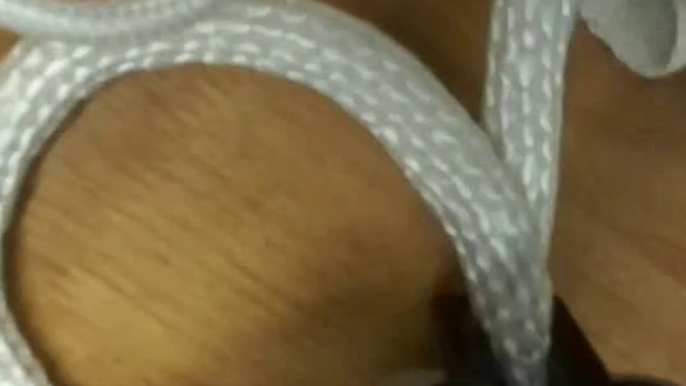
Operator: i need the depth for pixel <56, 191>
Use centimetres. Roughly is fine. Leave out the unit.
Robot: 17
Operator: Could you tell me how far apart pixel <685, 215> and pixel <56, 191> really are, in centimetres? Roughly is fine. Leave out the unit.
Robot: 12
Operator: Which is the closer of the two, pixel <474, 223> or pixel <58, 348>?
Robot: pixel <474, 223>
